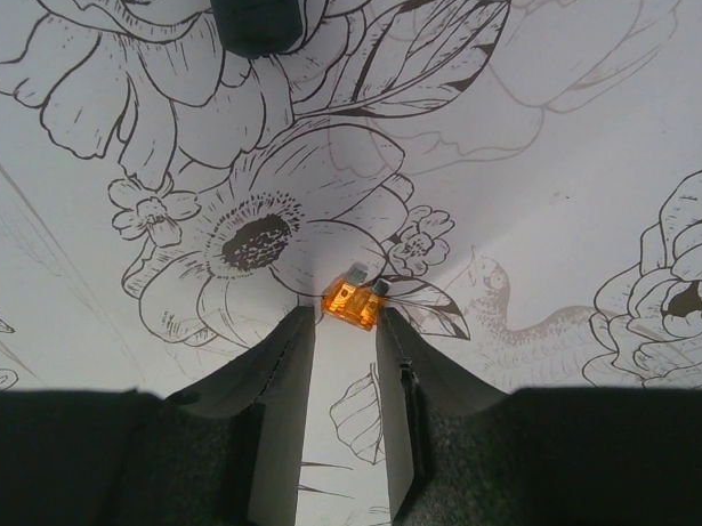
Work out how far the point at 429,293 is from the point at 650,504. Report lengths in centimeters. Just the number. 12.1
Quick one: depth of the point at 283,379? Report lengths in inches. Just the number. 3.3
